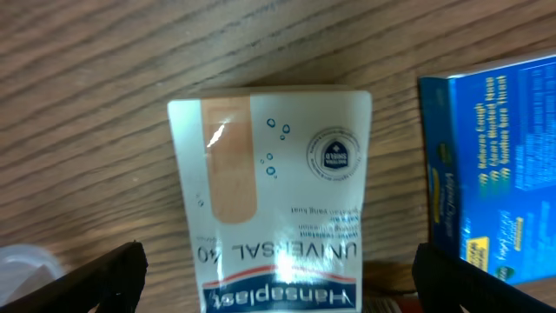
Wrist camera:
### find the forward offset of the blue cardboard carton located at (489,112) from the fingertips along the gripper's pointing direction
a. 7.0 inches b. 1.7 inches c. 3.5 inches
b

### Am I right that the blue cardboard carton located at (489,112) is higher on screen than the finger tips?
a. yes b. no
a

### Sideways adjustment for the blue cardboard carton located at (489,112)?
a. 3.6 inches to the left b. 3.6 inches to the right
b

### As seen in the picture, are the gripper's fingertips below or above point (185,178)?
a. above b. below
b

